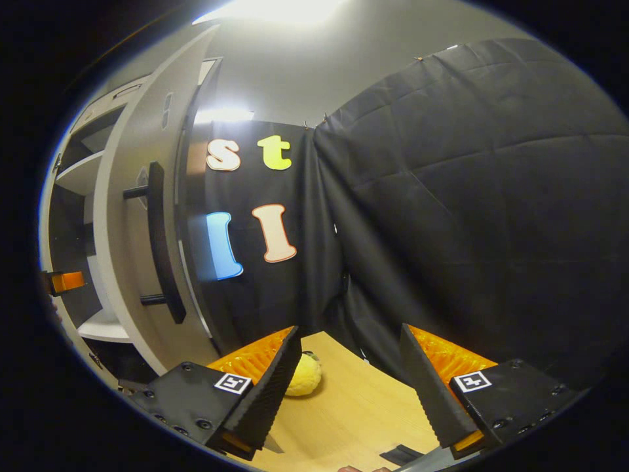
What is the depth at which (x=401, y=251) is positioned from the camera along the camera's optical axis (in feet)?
2.45

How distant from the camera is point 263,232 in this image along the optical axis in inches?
38.21

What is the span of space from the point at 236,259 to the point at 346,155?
30.22 inches

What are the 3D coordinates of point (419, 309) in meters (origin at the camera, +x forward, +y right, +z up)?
(0.678, 0.394, -0.321)

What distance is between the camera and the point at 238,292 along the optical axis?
0.82 m

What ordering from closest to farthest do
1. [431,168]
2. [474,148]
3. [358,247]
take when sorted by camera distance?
[474,148] < [431,168] < [358,247]

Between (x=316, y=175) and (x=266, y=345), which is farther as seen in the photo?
(x=316, y=175)

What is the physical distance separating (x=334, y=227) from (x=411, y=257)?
48.4 cm

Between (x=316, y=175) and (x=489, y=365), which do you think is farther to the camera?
(x=316, y=175)

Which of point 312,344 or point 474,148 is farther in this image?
point 312,344

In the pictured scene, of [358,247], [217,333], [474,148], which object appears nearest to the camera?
[217,333]

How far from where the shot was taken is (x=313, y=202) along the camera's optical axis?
3.741 feet

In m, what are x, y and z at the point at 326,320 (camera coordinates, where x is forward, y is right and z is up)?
(0.988, 0.050, -0.493)

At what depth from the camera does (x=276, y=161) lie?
1109 millimetres

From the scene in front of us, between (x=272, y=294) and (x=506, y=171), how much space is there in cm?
104.4

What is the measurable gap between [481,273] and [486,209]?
223mm

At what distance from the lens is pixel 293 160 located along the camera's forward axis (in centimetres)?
118.2

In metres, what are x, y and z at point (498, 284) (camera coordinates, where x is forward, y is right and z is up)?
(0.420, 0.535, -0.163)

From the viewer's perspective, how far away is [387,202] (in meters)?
0.77

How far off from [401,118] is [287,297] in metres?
1.03

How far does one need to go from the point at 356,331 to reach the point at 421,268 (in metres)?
0.51

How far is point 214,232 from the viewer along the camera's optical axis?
78.4 cm

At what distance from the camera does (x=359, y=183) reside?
2.940 feet
